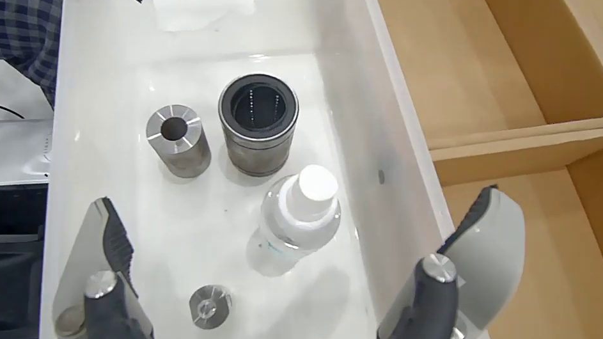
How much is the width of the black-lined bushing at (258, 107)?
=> Approximately 1.9 inches
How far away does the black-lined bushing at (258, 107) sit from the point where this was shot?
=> Approximately 8.6 inches
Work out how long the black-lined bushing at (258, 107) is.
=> Approximately 2.9 inches
